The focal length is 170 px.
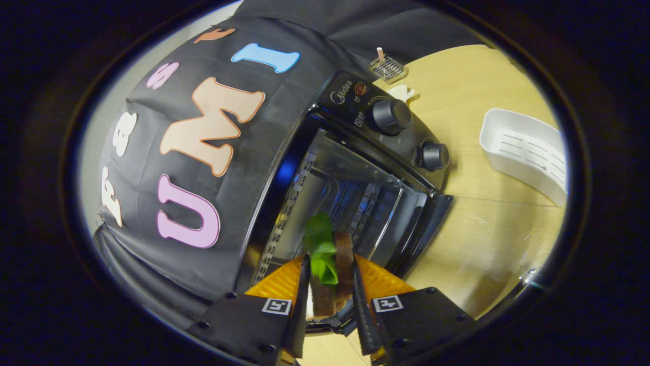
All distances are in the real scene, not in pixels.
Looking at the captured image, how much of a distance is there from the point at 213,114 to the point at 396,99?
2.000 ft

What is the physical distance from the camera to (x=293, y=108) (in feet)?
1.75

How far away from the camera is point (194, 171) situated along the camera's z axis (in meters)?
0.45

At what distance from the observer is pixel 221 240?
1.733ft

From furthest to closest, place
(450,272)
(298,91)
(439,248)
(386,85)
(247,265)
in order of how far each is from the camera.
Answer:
(298,91), (386,85), (439,248), (450,272), (247,265)

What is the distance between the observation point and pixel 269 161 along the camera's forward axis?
548 millimetres

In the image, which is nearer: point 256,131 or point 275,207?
point 275,207

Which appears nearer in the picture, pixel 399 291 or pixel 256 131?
pixel 399 291

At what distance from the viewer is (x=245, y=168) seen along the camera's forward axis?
0.52 meters

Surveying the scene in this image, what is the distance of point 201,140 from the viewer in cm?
43.5

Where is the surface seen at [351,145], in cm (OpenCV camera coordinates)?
(1.7, -3.9, 12.4)

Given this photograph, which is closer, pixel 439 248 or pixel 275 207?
pixel 275 207

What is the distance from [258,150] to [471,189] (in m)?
0.58

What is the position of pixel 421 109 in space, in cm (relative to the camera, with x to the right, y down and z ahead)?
(19.5, -19.3, 27.3)

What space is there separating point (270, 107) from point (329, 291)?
24.50 inches

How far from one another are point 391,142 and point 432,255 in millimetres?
164

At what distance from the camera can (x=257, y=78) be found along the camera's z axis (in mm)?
457

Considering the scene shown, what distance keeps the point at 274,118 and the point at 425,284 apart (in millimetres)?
646

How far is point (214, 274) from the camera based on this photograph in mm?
520

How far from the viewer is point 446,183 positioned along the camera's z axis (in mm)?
187

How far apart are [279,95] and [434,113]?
52.3 centimetres

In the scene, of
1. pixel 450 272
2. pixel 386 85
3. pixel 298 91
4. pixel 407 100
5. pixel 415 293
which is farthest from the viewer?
pixel 298 91

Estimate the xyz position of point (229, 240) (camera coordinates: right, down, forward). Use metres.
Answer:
(-0.389, 0.230, 0.540)
